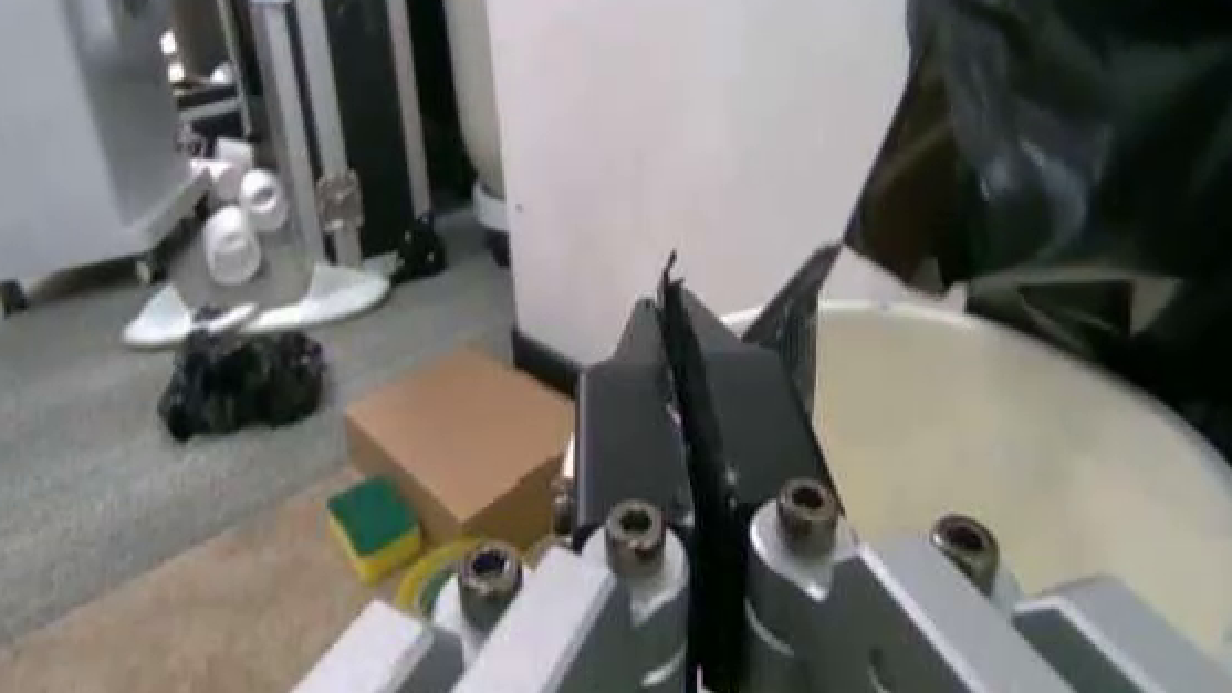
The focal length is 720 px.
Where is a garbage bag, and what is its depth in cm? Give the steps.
Pixel: (233, 381)
Endpoints: (169, 386), (324, 386)
Apparent span = 324 - 169 = 155 px
Actual span ≈ 21.6 cm
Depth = focal length × actual span / apparent span = 720 × 21.6 / 155 = 100.3 cm
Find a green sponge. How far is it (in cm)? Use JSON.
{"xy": [370, 519], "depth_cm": 75.5}
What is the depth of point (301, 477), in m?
0.893
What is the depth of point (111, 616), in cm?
71.5
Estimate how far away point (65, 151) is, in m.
1.434
